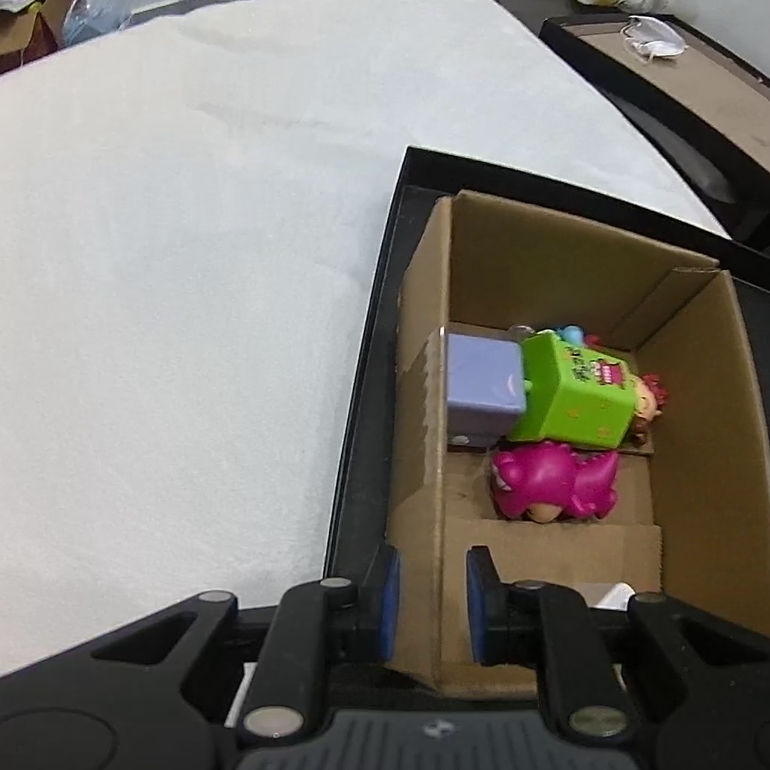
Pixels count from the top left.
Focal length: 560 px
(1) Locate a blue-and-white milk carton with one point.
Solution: Not in this picture.
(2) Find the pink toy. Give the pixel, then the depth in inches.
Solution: <551, 478>, 9.7 inches
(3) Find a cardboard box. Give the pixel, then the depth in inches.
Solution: <689, 377>, 10.6 inches
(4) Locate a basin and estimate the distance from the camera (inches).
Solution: Not in this picture.
